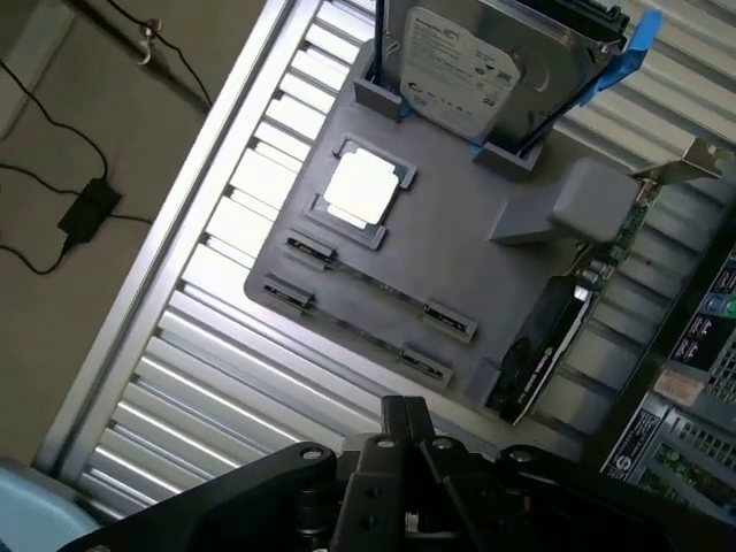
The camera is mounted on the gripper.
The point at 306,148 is 0.00 meters above the work surface.
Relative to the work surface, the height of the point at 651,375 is 0.02 meters.
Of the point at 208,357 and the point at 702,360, the point at 208,357 is lower.
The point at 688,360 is 0.04 meters above the work surface.
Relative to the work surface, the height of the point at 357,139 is 0.02 meters.
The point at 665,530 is 0.26 meters above the work surface.
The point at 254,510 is 0.25 meters above the work surface.
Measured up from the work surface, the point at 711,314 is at 0.03 meters.
